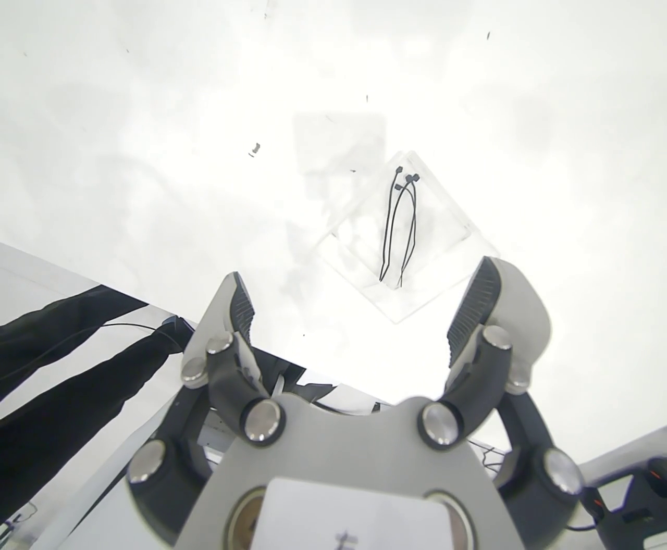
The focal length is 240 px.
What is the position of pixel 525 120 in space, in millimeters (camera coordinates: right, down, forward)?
(114, -91, 154)

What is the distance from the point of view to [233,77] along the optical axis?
15.9 cm

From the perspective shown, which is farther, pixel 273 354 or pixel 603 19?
pixel 273 354

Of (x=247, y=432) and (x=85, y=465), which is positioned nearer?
(x=247, y=432)

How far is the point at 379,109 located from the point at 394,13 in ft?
0.158

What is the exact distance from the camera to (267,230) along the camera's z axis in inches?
8.10

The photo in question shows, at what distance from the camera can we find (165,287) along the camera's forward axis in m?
0.242

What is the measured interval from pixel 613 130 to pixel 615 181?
3.5 cm

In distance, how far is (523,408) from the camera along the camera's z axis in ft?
0.235

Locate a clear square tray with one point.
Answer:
(443, 235)

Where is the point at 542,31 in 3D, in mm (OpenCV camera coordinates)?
(111, -132, 135)

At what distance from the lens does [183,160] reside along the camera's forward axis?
186 mm

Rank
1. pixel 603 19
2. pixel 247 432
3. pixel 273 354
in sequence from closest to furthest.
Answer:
1. pixel 247 432
2. pixel 603 19
3. pixel 273 354

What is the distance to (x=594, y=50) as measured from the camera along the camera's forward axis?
0.136 m

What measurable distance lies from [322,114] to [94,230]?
243 mm

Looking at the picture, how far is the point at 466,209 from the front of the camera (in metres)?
0.182

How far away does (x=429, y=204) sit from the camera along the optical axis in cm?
18.3

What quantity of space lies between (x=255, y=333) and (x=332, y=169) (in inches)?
7.80
